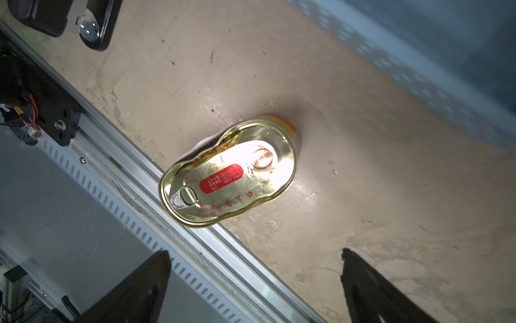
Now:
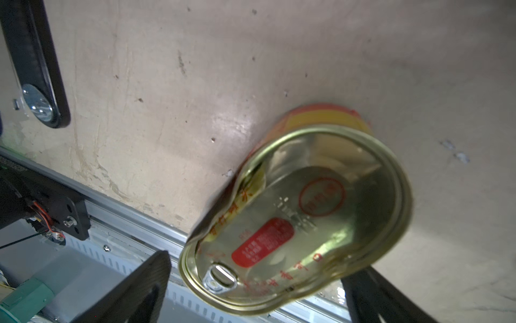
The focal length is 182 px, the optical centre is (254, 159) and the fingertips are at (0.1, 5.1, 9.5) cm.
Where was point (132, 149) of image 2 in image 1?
[148, 91]
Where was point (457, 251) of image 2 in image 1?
[324, 228]
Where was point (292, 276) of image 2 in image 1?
[232, 205]
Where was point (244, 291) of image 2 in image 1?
[197, 210]
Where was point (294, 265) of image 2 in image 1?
[235, 197]
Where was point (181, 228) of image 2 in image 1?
[160, 164]
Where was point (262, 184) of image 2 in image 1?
[235, 143]
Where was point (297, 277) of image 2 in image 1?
[234, 206]
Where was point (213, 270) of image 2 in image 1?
[182, 191]
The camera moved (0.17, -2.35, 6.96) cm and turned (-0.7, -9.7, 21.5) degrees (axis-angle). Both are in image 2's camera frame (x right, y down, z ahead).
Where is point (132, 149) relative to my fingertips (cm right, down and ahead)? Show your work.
In image 1: (148, 91)
Lens distortion: small, but non-square pixels can throw off triangulation
Depth ≈ 15.4 cm
Right of the camera ≈ -10.5 cm
Down from the camera ≈ -0.8 cm
Offset = (right, down, depth) − fingertips = (-10.5, -0.8, 15.4) − (0.1, 5.1, 9.5) = (-10.6, -5.9, 5.9) cm
If I closed now, would that point be between the fingertips? no
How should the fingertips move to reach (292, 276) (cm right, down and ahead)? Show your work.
In image 1: (232, 205)
Lens distortion: small
With the camera's turn undone = (232, 205) rotated by (0.7, 9.7, -21.5) degrees = (280, 202)
Shift in y = 202 − 276 = -74 px
Pixels from centre = 202 − 159 = 43 px
Depth = (focal length × move down − pixels from centre × move ahead) ÷ shift = (182 × (-2.35) − 43 × 6.96) ÷ (-74) = (-427.7 − 299.28) ÷ (-74) = -726.98 ÷ (-74) = 9.8 cm
Right of the camera ≈ 2.1 cm
Down from the camera ≈ 5.9 cm
Offset = (right, down, depth) − fingertips = (2.1, 5.9, 9.8) − (0.1, 5.1, 9.5) = (2.0, 0.8, 0.3) cm
If I closed now, would that point be between the fingertips? yes
